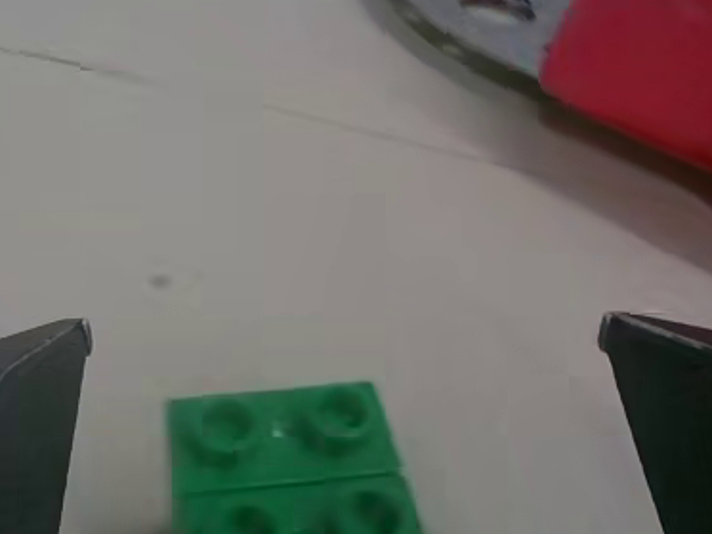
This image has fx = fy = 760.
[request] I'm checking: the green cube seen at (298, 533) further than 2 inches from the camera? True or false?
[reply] True
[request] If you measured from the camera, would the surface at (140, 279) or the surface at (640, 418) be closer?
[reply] The surface at (640, 418)
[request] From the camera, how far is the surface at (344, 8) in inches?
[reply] Around 10.9 inches
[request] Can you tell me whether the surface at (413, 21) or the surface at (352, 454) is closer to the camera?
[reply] The surface at (352, 454)
